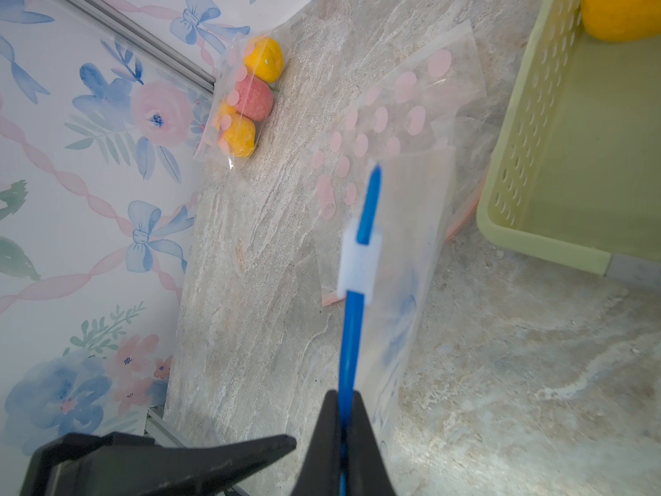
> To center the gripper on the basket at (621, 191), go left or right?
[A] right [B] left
[A]
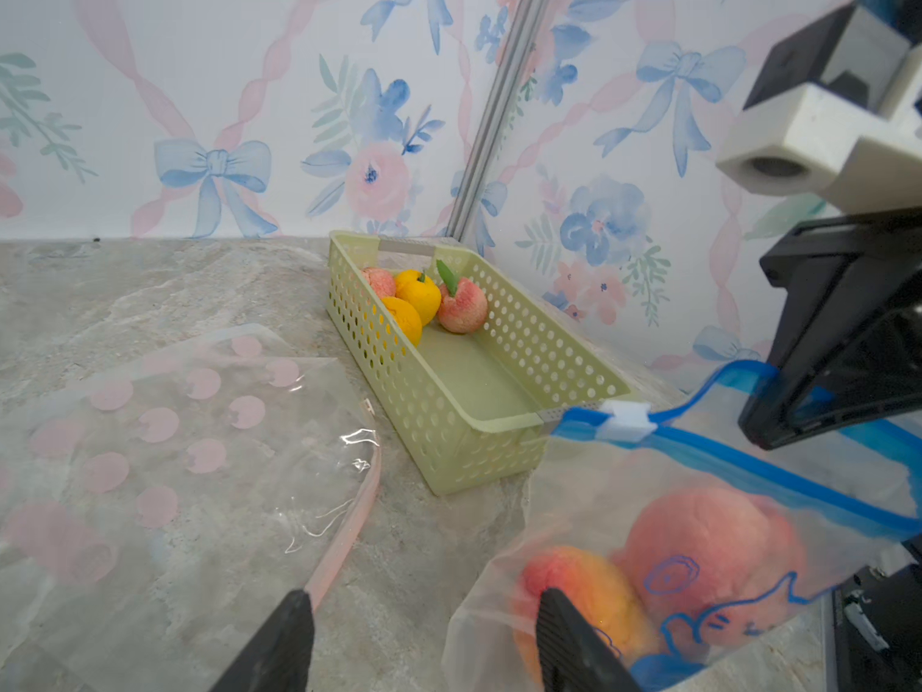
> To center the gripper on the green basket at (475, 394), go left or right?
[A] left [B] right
[B]
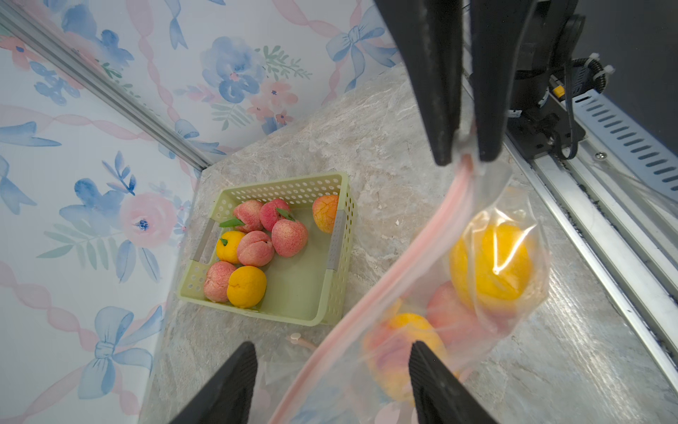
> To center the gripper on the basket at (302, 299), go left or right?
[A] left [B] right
[A]
